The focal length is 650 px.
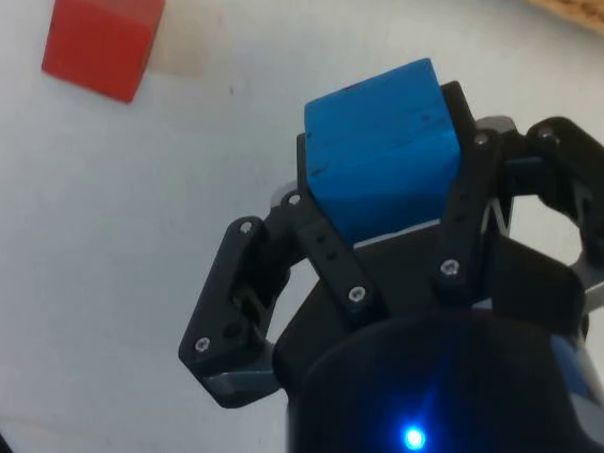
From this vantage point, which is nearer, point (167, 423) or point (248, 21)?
point (248, 21)

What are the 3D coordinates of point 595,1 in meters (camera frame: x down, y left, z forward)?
(-0.117, -0.153, 0.340)

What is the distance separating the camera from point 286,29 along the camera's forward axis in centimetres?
39.5

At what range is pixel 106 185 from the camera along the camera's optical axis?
46.3 cm

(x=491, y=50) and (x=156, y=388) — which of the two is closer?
(x=491, y=50)

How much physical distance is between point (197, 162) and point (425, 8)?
0.180 meters

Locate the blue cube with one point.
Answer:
(382, 159)

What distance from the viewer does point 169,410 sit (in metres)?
0.610

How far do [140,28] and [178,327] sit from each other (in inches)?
10.79

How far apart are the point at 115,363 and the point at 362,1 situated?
1.219 ft

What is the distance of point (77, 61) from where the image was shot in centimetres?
35.7

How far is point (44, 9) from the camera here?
1.281 feet

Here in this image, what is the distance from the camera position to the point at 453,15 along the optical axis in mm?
390

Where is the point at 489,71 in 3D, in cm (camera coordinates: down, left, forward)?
(-9.7, -11.8, 41.0)

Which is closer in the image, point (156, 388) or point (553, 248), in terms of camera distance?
point (553, 248)

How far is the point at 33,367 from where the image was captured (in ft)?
1.889

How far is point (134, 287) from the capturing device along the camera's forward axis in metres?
0.520

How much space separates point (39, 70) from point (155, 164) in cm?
9.3
